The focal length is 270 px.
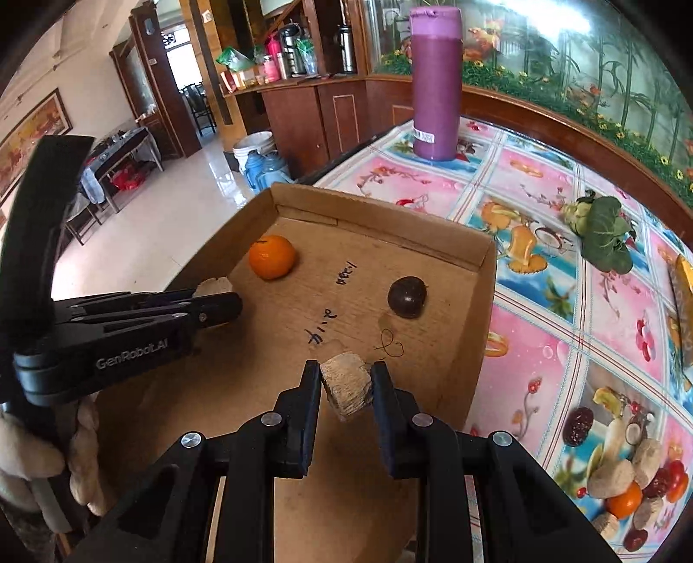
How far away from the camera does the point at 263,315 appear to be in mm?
188

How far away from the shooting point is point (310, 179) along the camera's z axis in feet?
0.947

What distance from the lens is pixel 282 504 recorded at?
11.4 cm

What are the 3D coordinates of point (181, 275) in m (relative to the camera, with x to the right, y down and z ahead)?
(-0.122, -0.018, 0.175)

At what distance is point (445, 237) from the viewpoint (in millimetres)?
176

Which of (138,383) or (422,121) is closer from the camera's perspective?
(138,383)

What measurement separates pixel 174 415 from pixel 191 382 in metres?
0.029

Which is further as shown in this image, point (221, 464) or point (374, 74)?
point (374, 74)

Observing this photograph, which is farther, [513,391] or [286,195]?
[286,195]

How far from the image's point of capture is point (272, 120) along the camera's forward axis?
1278mm

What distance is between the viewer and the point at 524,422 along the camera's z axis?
0.125m

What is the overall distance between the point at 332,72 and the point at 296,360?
1.487 meters

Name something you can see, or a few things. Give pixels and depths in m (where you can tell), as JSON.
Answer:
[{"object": "tray", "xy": [381, 212], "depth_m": 0.192}, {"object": "flowered tablecloth", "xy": [542, 303], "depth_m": 0.168}, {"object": "smaller beige chunk", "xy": [347, 386], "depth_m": 0.110}, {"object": "green leafy vegetable", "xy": [602, 234]}, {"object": "dark fruit", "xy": [406, 297], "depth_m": 0.163}, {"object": "purple flask", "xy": [435, 82], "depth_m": 0.219}]

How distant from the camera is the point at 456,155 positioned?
0.311 metres

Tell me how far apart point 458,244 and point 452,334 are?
0.064 m

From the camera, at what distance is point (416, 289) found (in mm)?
163

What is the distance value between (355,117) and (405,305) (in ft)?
4.365

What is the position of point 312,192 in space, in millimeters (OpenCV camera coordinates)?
(-25, -89, 210)
